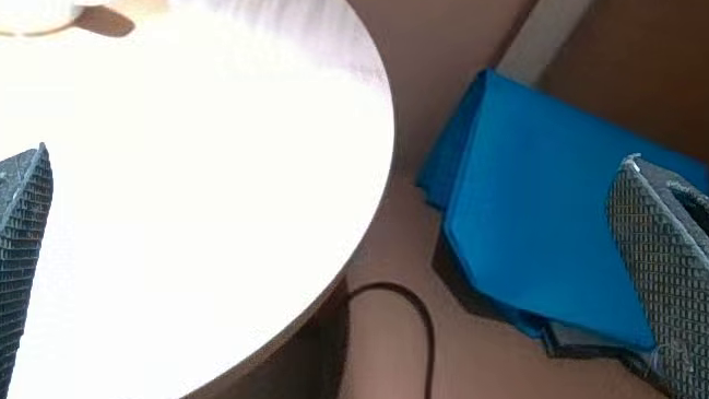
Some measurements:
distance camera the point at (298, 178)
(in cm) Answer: 39.8 centimeters.
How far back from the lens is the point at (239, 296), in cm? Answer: 33.3 centimeters.
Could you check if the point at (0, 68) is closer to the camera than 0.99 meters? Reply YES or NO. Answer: YES.
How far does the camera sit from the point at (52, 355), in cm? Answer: 29.1 centimeters.
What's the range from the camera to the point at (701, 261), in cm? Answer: 9.9 centimeters.
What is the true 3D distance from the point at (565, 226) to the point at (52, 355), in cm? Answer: 54.2 centimeters.
